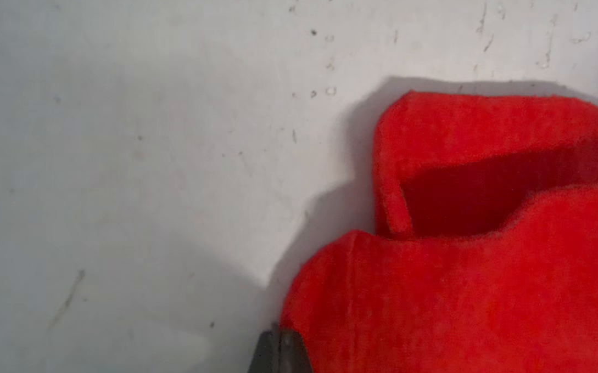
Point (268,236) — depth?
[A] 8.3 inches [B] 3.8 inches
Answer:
B
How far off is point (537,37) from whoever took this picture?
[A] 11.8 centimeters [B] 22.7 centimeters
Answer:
A
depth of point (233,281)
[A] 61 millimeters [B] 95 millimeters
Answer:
B
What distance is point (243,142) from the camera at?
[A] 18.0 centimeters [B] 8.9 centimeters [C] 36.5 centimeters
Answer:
B
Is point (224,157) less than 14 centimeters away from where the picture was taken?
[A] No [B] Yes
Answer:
B
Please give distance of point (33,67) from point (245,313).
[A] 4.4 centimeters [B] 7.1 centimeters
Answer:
B
